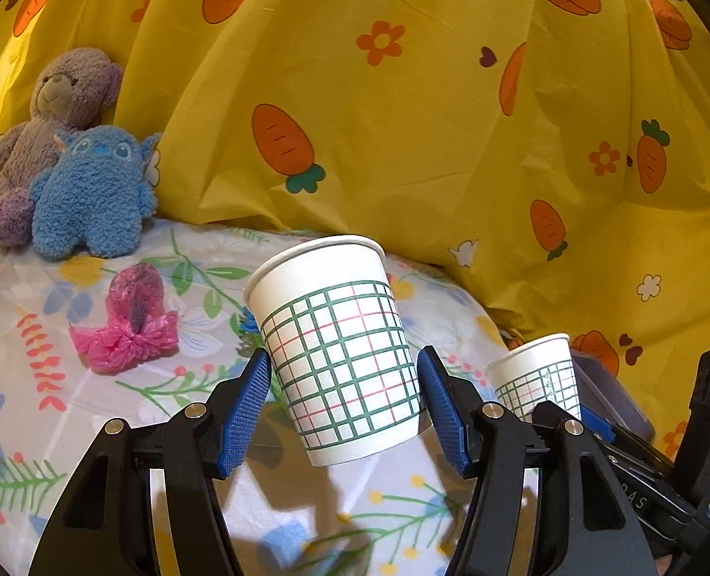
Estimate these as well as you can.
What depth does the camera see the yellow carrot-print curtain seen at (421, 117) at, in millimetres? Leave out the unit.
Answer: 356
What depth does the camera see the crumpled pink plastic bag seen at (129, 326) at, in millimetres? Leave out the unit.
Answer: 182
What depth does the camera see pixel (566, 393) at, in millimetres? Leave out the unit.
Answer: 147
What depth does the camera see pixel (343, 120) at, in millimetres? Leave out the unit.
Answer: 400
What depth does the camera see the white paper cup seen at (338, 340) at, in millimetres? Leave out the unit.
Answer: 96
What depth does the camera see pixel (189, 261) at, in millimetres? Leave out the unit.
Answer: 330
